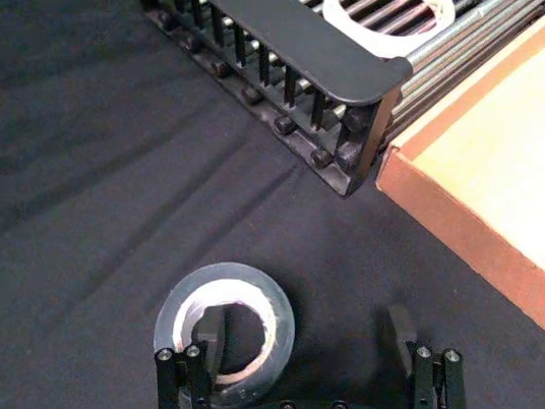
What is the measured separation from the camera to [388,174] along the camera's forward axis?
217 millimetres

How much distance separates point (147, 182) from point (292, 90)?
100mm

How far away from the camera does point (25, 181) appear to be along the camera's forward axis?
23.9cm

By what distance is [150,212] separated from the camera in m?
0.228

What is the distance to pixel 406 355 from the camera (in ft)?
0.517

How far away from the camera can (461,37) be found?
195mm

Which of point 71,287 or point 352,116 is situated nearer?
point 352,116

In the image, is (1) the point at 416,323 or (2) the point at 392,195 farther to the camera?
(2) the point at 392,195

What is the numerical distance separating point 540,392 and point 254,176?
18.1 cm

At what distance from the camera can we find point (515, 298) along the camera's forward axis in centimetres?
19.6

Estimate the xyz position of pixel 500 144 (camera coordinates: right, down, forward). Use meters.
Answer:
(0.146, -0.038, 0.248)

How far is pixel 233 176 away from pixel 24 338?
13.2cm

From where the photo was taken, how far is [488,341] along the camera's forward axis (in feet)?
0.628

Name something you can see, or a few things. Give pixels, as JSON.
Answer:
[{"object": "silver tape", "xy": [224, 320]}]

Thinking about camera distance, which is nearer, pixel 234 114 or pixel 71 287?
pixel 71 287

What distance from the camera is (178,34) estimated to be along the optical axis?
0.292 metres

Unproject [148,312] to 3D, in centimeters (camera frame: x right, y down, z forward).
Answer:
(-6.1, 5.3, 20.0)

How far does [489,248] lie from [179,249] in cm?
15.7
